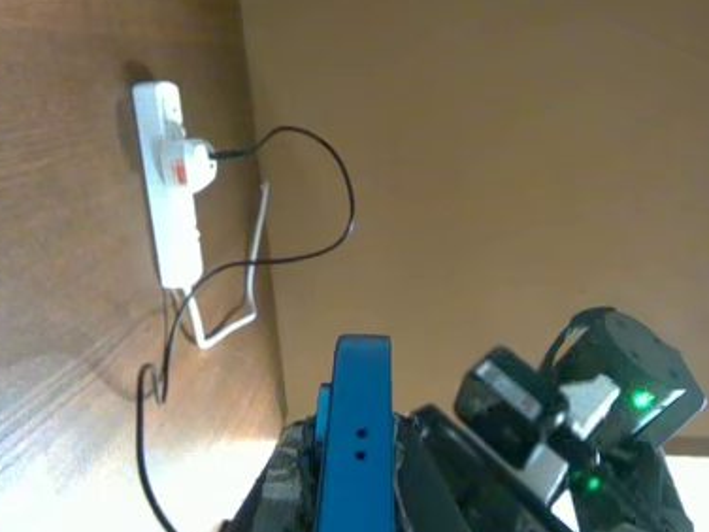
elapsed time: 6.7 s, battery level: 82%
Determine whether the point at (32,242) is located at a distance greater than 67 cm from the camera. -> Nope.
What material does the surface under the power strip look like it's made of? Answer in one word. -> Wood
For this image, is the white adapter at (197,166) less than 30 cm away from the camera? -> Nope.
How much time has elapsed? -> The elapsed time is 6.7 s.
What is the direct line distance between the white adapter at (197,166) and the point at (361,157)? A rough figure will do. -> My estimate is 41 cm.
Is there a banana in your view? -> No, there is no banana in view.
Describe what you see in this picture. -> A white power strip with a plug and a black cable sits on a brown wood-like surface next to a plain tan area, with a blue gripper part and black robot hardware with green lights at the bottom.
